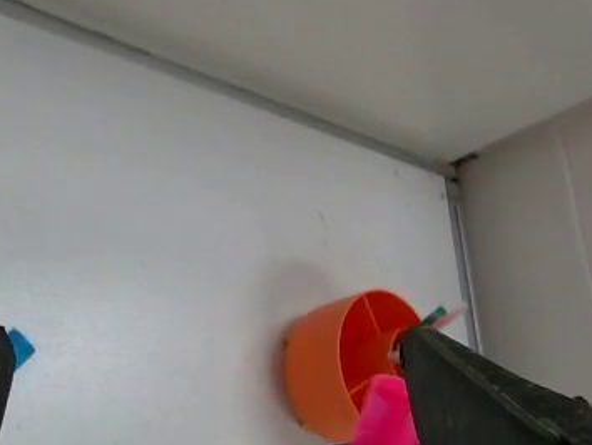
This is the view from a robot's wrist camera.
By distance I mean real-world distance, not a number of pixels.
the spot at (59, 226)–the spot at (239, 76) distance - 29.4 centimetres
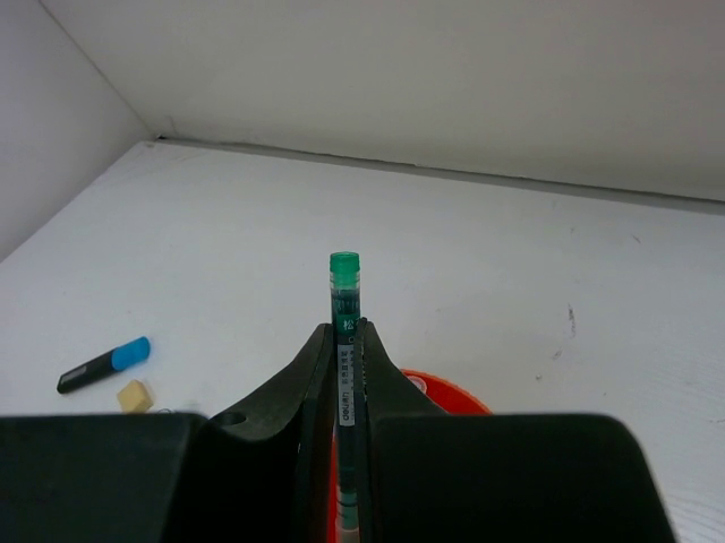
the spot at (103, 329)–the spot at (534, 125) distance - 49.9 centimetres
